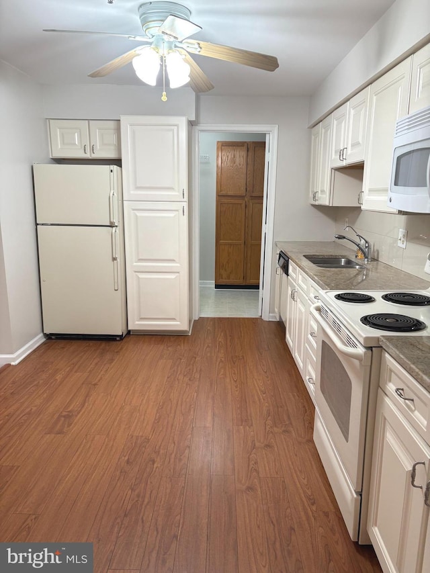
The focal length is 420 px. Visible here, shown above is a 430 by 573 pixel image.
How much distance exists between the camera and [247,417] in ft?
8.79

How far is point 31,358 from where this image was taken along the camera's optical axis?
3.59 m

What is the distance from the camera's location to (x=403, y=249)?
278 centimetres

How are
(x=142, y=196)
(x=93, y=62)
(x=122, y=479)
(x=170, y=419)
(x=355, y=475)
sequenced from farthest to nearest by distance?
(x=142, y=196) → (x=93, y=62) → (x=170, y=419) → (x=122, y=479) → (x=355, y=475)

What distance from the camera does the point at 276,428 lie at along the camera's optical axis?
8.39 feet

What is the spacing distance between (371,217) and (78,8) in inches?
97.6

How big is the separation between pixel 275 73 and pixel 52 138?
7.02 feet

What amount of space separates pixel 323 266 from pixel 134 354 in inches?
71.0

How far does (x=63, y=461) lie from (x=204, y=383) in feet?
3.94

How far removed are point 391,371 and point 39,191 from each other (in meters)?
3.34

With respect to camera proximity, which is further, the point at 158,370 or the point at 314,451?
the point at 158,370

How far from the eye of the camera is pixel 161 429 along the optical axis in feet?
8.32

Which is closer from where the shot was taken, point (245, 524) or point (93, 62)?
point (245, 524)

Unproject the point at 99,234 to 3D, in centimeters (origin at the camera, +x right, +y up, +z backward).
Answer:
(-105, 48, -381)

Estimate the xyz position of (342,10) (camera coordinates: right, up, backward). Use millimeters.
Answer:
(679, 1464, -2223)

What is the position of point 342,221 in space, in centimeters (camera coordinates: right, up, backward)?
(128, 66, -421)

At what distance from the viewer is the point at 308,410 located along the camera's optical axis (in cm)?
277

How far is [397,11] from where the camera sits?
2.11 m

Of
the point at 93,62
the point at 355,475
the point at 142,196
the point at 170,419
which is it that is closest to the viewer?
the point at 355,475

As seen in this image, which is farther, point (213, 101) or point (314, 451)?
point (213, 101)

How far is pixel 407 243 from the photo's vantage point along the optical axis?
107 inches

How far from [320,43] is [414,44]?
37.0 inches

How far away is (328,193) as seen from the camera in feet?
11.8
